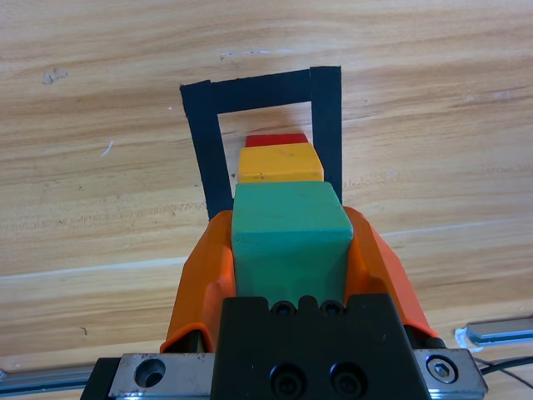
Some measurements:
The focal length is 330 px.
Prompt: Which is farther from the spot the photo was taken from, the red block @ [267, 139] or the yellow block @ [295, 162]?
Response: red block

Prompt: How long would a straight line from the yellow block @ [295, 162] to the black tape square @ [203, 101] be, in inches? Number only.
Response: 3.5

